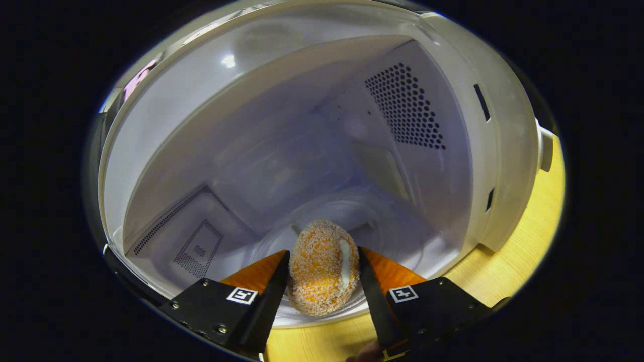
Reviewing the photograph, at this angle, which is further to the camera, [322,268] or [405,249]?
[405,249]

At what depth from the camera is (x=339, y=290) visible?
0.278 ft

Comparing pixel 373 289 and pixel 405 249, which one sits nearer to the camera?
pixel 373 289

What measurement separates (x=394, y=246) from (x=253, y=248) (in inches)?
9.95

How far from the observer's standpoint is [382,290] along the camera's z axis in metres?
0.063

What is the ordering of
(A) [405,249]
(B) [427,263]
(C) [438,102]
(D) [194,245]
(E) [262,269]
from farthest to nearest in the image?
(D) [194,245] > (A) [405,249] > (B) [427,263] > (E) [262,269] > (C) [438,102]

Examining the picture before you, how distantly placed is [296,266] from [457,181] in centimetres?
12.6

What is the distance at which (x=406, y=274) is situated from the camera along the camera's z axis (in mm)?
73

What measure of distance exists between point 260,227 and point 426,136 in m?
0.329

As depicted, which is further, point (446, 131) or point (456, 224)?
point (456, 224)

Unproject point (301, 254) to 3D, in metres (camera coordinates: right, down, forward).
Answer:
(-0.015, 0.056, 0.104)

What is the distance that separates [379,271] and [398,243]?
84 mm

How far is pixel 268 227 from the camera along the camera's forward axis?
313 mm

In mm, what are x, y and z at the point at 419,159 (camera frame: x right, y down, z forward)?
(73, -21, 104)

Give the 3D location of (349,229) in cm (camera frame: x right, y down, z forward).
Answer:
(3.7, 6.9, 21.4)

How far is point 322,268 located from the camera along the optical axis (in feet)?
0.302

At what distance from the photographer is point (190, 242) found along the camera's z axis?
16.5 centimetres

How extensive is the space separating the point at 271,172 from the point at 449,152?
0.884 ft

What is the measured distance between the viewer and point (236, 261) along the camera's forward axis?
0.739ft

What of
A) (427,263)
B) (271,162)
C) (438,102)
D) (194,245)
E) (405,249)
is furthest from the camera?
(271,162)

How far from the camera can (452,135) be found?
0.061 metres

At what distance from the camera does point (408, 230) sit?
15.7cm

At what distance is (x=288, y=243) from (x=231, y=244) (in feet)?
0.389
